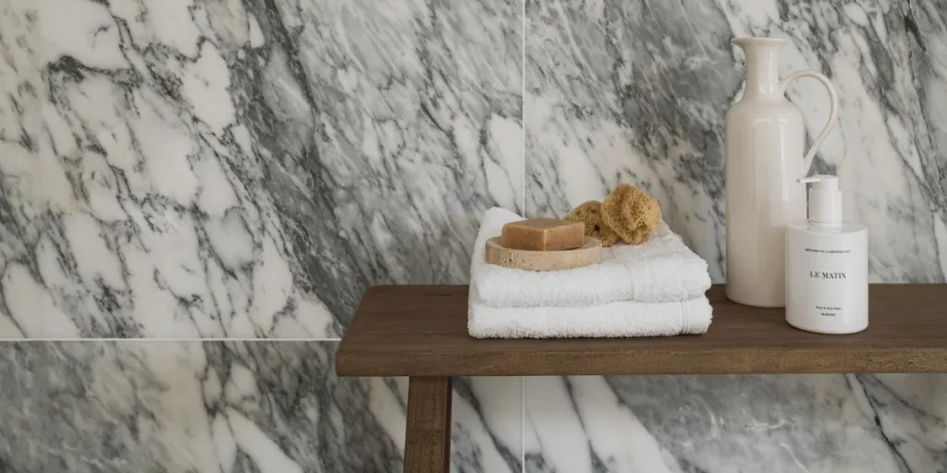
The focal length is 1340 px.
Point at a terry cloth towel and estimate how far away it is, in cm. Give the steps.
Pixel: (590, 321)
Edges: (467, 322), (711, 317)
Size in the image = sqrt((711 - 467)**2 + (322 - 317)**2) = 244 px
True size ~ 21.2 cm
Depth = focal length * true size / size in the image = 1340 * 21.2 / 244 = 116.4 cm
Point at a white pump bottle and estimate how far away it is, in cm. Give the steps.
Pixel: (826, 266)
Edges: (822, 175), (830, 332)
Size in the image = sqrt((830 - 822)**2 + (332 - 175)**2) = 157 px
True size ~ 13.8 cm
Depth = focal length * true size / size in the image = 1340 * 13.8 / 157 = 117.8 cm
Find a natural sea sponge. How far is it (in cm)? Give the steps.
Pixel: (631, 213)
Edges: (608, 194), (651, 231)
Size in the image = sqrt((651 - 608)**2 + (231 - 194)**2) = 57 px
True size ~ 5.2 cm
Depth = focal length * true size / size in the image = 1340 * 5.2 / 57 = 122.2 cm
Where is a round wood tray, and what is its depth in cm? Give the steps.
Pixel: (544, 258)
Edges: (486, 257), (600, 257)
Size in the image = 600 - 486 = 114 px
True size ~ 10.1 cm
Depth = focal length * true size / size in the image = 1340 * 10.1 / 114 = 118.7 cm
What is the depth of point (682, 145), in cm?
139.2
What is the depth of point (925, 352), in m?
1.129
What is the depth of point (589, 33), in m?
1.377
